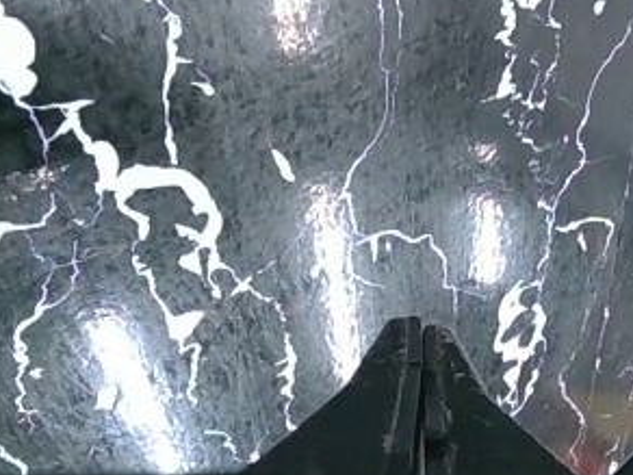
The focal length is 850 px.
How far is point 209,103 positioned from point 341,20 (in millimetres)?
32

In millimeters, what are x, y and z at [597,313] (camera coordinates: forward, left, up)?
(316, -108, -29)

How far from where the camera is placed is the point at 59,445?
179 millimetres

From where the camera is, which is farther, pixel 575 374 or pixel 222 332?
pixel 575 374

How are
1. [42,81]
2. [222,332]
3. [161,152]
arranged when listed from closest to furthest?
1. [42,81]
2. [161,152]
3. [222,332]

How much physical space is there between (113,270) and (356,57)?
6.4 centimetres

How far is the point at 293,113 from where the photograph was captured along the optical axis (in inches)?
6.78

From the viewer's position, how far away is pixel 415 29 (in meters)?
0.180

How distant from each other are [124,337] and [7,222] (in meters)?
0.038

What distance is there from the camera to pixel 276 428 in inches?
8.76

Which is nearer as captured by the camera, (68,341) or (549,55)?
(68,341)

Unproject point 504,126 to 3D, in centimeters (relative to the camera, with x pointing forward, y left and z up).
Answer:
(21.8, -4.9, 2.9)

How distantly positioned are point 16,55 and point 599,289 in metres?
0.233

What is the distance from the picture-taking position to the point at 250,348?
20.0 cm

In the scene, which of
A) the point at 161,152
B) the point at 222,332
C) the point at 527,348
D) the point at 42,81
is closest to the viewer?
the point at 42,81

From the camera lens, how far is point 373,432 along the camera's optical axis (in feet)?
0.311

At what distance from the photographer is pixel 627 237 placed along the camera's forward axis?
29.9 centimetres

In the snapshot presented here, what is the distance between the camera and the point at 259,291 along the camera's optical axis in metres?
0.192

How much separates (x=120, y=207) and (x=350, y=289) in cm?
7.1

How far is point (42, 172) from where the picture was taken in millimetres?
146

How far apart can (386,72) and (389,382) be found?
0.089 meters

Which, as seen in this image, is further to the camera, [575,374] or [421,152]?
[575,374]

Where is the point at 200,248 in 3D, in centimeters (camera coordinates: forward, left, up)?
(17.5, 2.3, -0.2)
